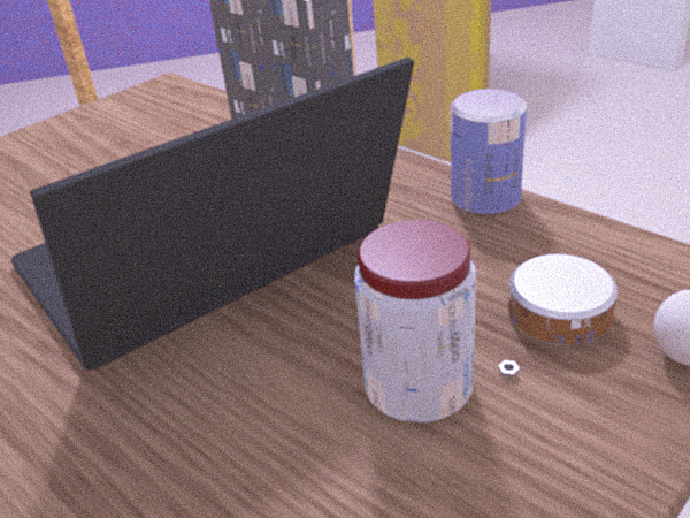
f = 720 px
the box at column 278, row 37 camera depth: 79 cm.
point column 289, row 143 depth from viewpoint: 56 cm.
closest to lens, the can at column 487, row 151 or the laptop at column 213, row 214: The laptop.
